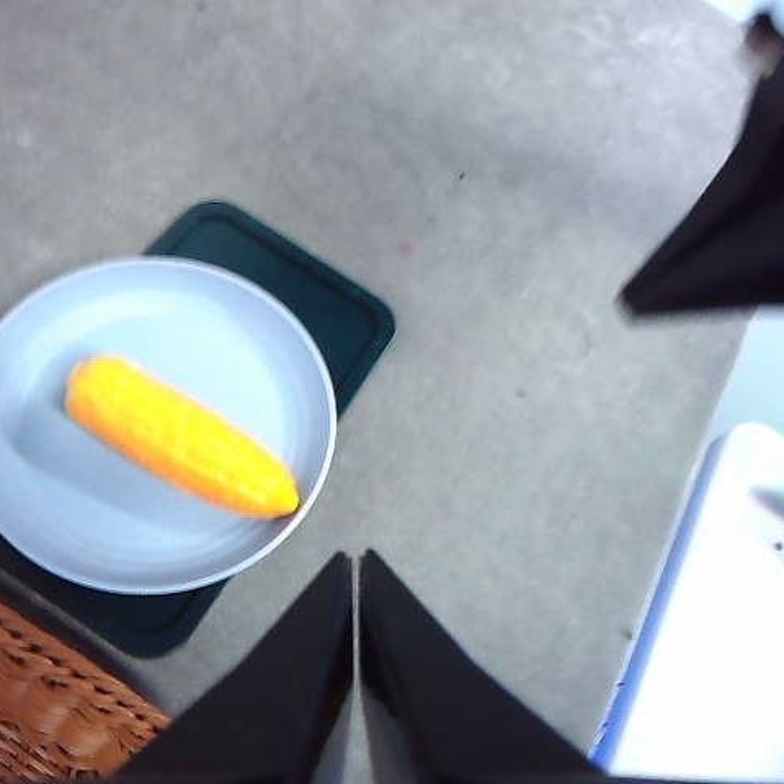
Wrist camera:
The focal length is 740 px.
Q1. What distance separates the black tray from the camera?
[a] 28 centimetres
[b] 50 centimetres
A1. [b] 50 centimetres

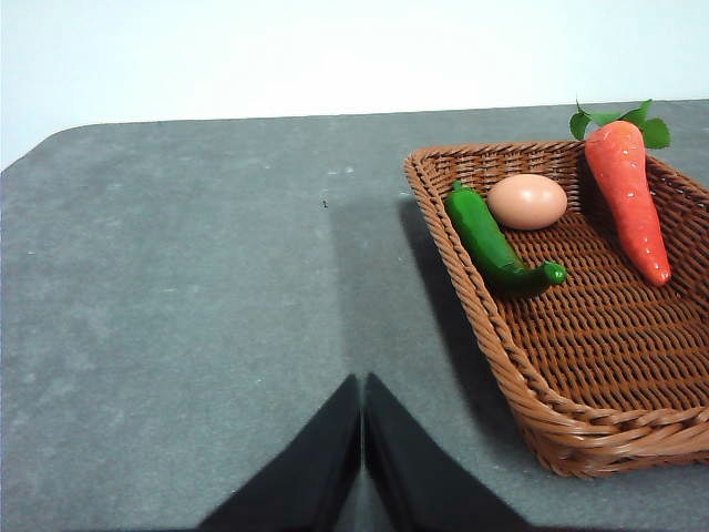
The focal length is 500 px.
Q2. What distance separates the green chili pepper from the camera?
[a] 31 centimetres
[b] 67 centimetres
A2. [a] 31 centimetres

